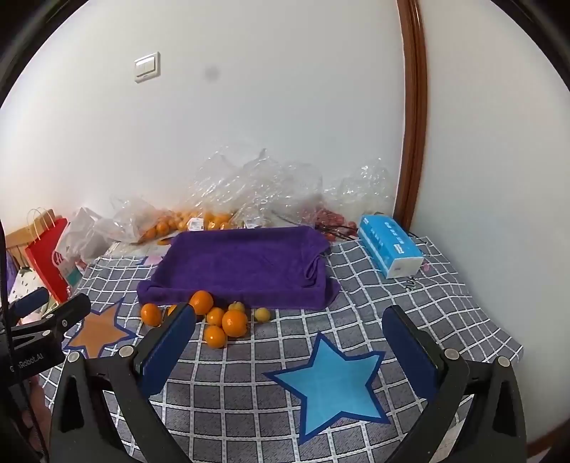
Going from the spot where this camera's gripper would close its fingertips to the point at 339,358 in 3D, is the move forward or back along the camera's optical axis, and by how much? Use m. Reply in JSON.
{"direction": "forward", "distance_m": 0.145}

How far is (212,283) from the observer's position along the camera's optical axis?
40.5 centimetres

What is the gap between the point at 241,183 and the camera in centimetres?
56.0

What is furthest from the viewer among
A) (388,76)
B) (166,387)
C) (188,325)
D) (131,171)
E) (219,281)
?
(131,171)

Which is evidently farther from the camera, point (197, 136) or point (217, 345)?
point (197, 136)

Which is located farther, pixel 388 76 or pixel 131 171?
pixel 131 171

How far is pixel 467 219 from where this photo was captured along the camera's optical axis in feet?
1.34

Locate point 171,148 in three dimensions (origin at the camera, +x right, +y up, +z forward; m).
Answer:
(-0.344, 0.277, 0.537)

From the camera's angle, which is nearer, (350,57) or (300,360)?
(300,360)

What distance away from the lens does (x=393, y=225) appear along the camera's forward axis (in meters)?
0.46

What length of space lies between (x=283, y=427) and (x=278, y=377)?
2.83 inches

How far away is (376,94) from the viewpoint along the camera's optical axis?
1.645ft

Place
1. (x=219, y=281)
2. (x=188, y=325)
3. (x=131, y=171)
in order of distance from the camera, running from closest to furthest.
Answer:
(x=188, y=325) → (x=219, y=281) → (x=131, y=171)

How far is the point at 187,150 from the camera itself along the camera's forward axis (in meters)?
0.55

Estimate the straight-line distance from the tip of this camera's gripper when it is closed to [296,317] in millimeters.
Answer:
230

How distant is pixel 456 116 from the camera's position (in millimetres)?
369

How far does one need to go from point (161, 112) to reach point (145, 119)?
0.06 m

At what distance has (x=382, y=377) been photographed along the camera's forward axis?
9.31 inches

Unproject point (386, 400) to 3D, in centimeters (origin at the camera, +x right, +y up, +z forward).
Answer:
(12.5, -20.4, 20.8)

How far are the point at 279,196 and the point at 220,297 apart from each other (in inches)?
10.88

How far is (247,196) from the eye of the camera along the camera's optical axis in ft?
1.81

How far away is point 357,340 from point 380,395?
9.4 centimetres

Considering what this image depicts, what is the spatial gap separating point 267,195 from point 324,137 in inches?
9.68

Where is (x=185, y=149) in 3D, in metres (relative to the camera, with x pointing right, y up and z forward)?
(-0.302, 0.270, 0.546)

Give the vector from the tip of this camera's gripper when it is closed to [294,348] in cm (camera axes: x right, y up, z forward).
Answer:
(0.6, -11.8, 16.5)

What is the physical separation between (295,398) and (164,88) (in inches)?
29.80

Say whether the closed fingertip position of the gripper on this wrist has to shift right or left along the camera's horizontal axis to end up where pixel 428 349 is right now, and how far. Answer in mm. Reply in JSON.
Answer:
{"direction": "right", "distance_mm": 52}
